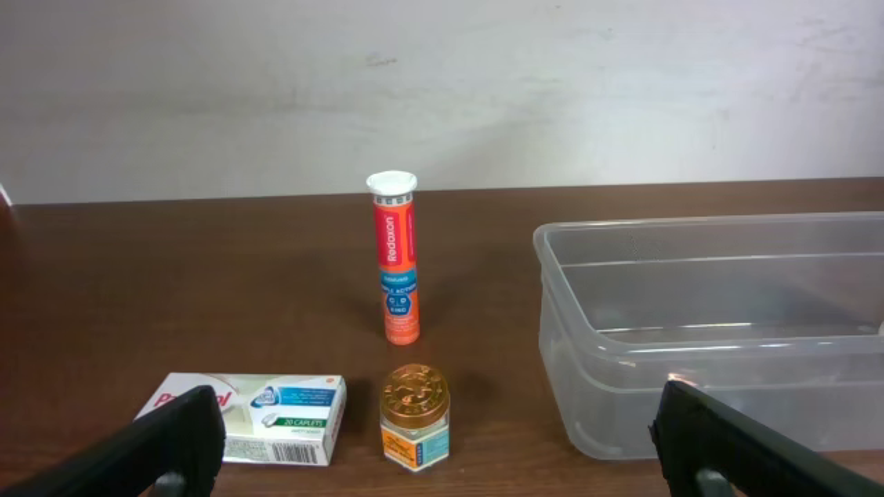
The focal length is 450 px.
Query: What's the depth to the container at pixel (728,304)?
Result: 13.9 inches
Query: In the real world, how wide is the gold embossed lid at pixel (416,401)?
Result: 1.5 inches
